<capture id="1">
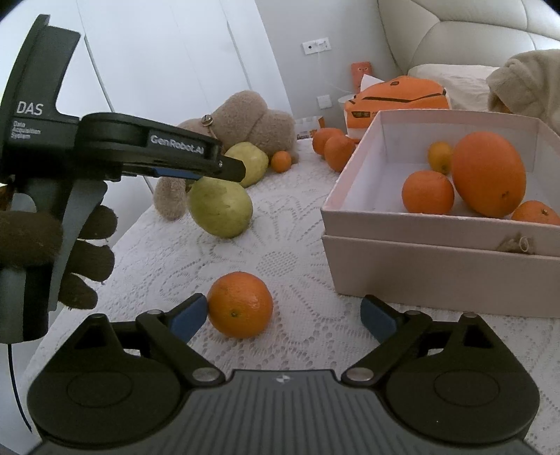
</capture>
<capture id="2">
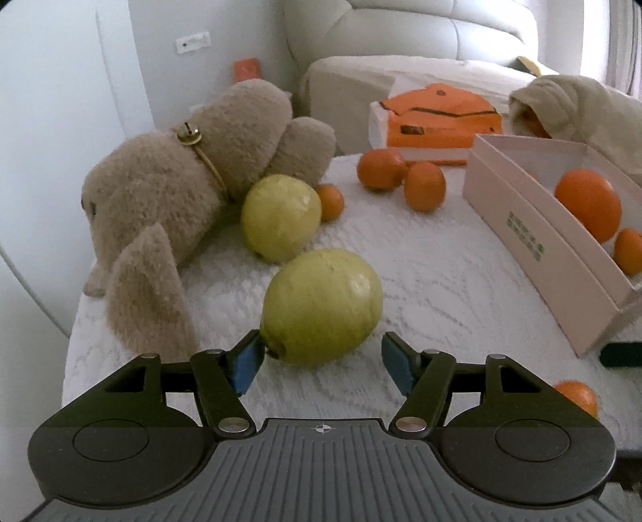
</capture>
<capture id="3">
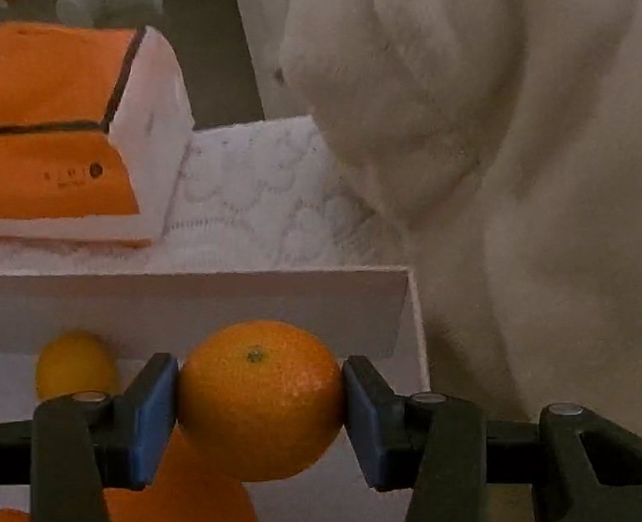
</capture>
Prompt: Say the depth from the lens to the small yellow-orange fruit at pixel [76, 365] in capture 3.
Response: It's roughly 21.4 centimetres from the lens.

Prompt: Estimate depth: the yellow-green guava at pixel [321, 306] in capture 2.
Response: Maybe 12.1 centimetres.

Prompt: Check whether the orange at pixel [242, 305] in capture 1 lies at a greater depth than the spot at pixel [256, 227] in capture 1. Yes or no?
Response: no

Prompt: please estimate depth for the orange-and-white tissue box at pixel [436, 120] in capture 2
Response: The depth is 28.3 centimetres.

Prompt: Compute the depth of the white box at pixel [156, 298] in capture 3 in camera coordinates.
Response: Estimated at 20.4 centimetres.

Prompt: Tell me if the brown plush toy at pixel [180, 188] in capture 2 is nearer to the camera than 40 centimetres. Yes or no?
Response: yes

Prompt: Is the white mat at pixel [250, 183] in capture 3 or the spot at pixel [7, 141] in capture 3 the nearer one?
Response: The spot at pixel [7, 141] in capture 3.

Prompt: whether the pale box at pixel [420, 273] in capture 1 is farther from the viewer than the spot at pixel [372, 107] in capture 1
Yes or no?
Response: no

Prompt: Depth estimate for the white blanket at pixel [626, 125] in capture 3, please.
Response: Looks like 15.5 centimetres.

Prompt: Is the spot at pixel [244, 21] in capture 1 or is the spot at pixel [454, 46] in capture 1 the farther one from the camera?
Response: The spot at pixel [244, 21] in capture 1 is deeper.

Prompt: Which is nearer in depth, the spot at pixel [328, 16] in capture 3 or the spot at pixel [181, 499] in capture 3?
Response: I'd say the spot at pixel [181, 499] in capture 3.

